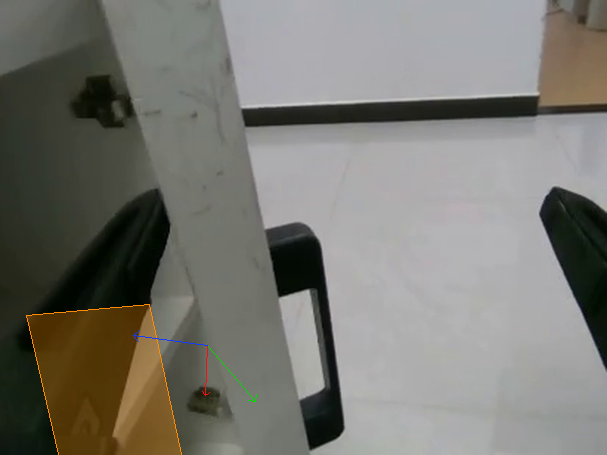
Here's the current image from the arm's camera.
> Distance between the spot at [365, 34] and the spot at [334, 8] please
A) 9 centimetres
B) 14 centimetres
B
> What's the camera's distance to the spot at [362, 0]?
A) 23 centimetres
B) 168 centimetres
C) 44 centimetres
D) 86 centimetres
B
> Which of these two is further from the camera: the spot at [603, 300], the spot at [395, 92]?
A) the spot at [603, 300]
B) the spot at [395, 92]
B
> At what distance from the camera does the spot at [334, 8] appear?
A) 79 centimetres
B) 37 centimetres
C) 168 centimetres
C
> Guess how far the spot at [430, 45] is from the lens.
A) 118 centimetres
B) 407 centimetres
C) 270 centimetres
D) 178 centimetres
D
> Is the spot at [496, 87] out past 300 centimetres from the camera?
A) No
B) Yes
A
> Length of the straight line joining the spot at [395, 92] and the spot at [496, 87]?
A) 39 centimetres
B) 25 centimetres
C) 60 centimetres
A
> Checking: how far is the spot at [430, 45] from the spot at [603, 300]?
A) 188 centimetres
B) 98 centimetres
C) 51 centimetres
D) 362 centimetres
A
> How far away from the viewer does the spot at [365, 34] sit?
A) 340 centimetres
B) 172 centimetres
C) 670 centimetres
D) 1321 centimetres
B
